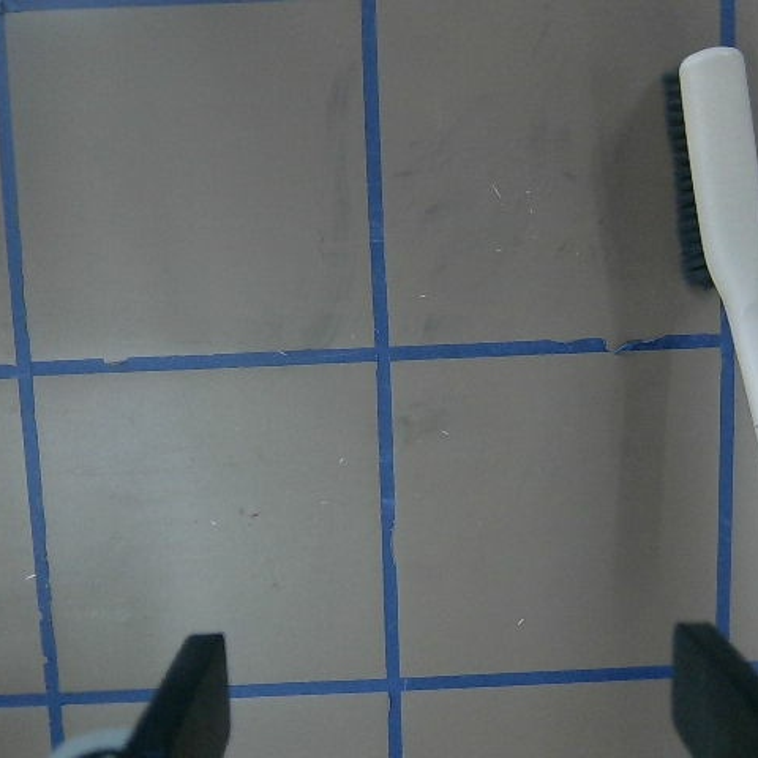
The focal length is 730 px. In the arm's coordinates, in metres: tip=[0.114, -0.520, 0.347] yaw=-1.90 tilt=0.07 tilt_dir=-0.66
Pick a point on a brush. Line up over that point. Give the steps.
Brush: at (722, 220)
Going straight down, the gripper lands at: (401, 443)
Error right in the image ~ 0.195 m
Error up in the image ~ 0.140 m
Image right, in the arm's axes = (cos(yaw), sin(yaw)) = (cos(-1.90), sin(-1.90)) = (-0.323, -0.946)
Image up, in the arm's axes = (-sin(yaw), cos(yaw)) = (0.946, -0.323)
Move = error right * image right + error up * image up = 0.195 * (-0.323, -0.946) + 0.140 * (0.946, -0.323) = (0.069, -0.230) m
New position = tip + move = (0.114, -0.520) + (0.069, -0.230) = (0.183, -0.750) m
Distance to move = sqrt(0.069**2 + (-0.230)**2) = 0.240 m
Lined up to begin with (within 0.02 m)? 0.240 >= 0.02, so no
